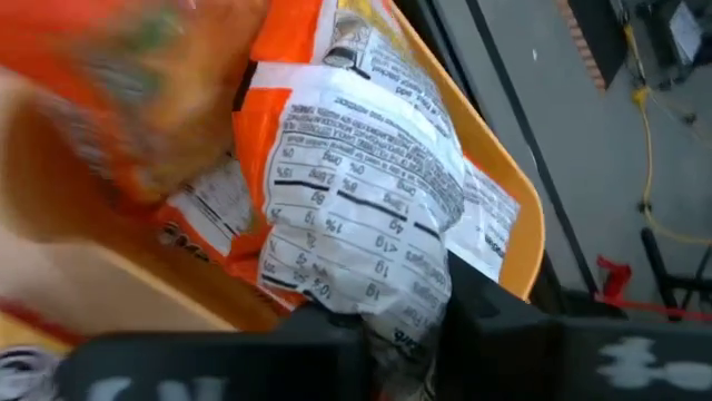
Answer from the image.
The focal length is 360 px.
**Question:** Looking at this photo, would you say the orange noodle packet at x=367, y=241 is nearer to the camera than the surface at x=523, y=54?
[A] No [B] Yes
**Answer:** [B]

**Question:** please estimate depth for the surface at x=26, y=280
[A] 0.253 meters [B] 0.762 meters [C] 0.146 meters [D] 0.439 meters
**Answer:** [C]

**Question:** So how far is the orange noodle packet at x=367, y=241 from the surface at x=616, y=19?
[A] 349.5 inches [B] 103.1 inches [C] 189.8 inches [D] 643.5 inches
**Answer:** [B]

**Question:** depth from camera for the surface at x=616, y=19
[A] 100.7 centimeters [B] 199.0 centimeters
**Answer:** [B]

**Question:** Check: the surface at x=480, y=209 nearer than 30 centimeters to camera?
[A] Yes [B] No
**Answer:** [A]

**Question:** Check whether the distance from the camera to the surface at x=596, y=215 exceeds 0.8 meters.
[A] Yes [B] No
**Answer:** [A]

